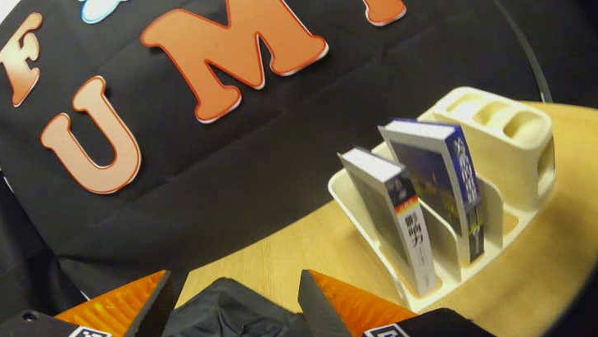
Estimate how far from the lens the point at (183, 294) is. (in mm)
approximately 633 mm
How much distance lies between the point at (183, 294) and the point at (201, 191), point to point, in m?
approximately 0.364 m
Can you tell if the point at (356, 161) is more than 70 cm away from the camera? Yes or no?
no
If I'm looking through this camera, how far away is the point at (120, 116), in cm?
approximately 53.1 cm
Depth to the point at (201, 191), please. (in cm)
approximately 65.0 cm
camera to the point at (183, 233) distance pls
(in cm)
approximately 69.0 cm
